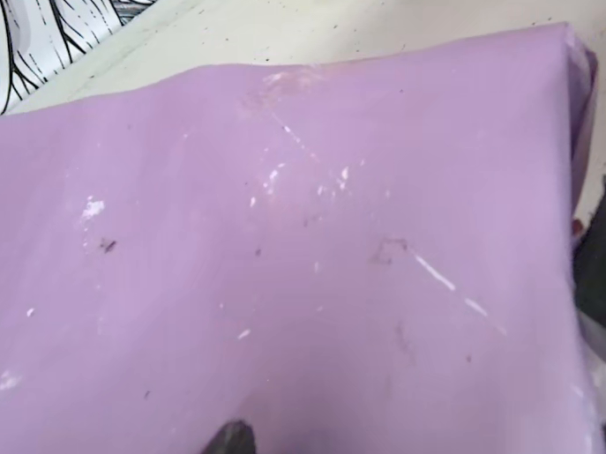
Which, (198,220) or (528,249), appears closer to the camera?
(528,249)

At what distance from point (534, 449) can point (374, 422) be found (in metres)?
0.025

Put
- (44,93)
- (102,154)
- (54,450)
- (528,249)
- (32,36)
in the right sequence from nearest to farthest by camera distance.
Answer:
(528,249) → (54,450) → (102,154) → (44,93) → (32,36)

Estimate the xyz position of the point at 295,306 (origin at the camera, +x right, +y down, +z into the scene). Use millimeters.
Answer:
(0, 13, 116)

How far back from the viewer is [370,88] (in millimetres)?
137

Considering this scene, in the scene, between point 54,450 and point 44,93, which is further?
point 44,93

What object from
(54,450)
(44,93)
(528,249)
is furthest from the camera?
(44,93)

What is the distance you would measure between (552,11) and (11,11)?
1.134 feet

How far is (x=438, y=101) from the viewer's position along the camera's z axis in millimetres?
124

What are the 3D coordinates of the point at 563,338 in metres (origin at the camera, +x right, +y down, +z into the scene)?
(0.039, 0.016, 0.086)

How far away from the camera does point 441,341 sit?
9.6cm

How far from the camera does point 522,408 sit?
0.084 metres

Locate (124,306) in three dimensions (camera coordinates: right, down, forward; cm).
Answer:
(-3.5, 1.4, 14.1)

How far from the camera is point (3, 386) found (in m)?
0.143

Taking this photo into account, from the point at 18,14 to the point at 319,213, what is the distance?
375 millimetres

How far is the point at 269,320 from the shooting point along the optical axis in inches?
4.68

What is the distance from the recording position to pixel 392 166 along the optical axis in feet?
0.395

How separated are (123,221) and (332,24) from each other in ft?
0.659

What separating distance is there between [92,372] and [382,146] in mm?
71

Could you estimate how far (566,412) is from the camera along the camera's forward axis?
0.081m

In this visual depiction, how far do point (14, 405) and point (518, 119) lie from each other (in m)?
0.113

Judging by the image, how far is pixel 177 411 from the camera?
120mm
